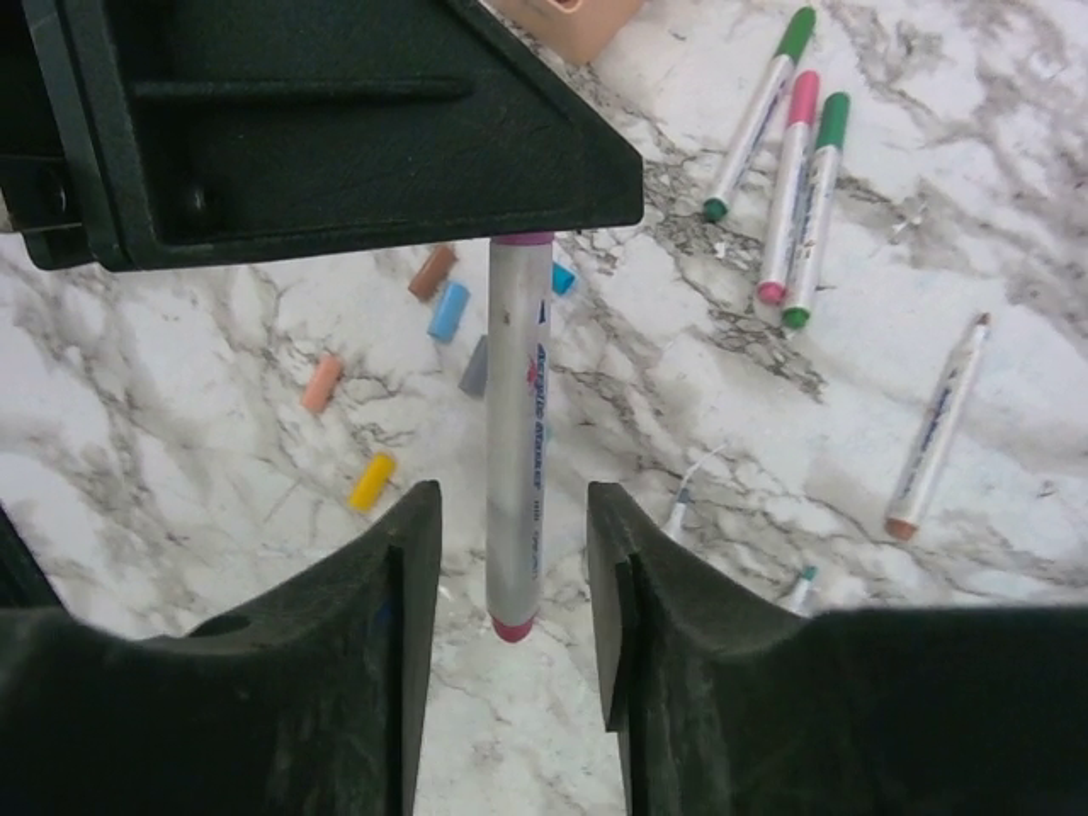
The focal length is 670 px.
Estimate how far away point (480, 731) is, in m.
0.32
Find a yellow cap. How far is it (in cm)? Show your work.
Pixel: (368, 488)
Opposite edges: (356, 509), (388, 455)
Size in pixels = sqrt((388 - 356)**2 + (509 - 455)**2) = 63 px
Real size ~ 3.2 cm
Distance from the camera = focal length * real size / size in pixels = 670 * 3.2 / 63 = 34.0 cm
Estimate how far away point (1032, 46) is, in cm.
33.2
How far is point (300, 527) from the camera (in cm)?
35.9
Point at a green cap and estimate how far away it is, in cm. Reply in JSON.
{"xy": [837, 106], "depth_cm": 33.5}
